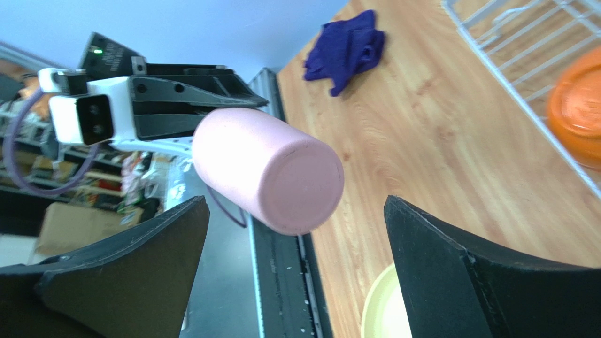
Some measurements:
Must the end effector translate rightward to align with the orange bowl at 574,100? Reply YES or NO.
YES.
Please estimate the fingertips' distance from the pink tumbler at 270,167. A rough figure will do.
3 cm.
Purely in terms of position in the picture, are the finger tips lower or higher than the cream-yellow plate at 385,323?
Higher.
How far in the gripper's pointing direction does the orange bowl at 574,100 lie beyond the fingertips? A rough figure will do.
11 cm.
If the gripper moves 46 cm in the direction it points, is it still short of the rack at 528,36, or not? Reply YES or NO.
NO.
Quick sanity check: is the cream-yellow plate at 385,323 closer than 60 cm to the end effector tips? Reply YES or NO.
YES.
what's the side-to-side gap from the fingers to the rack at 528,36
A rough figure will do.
29 cm to the right.
